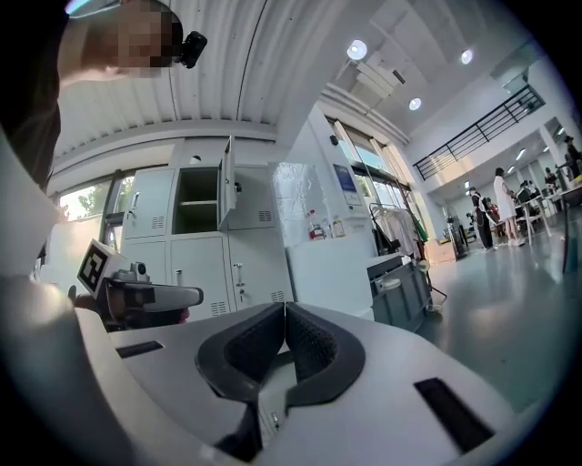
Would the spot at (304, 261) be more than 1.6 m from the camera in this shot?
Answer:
nope
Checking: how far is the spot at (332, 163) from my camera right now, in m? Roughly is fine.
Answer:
1.9 m
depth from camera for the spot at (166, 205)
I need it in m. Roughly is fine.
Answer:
0.6 m
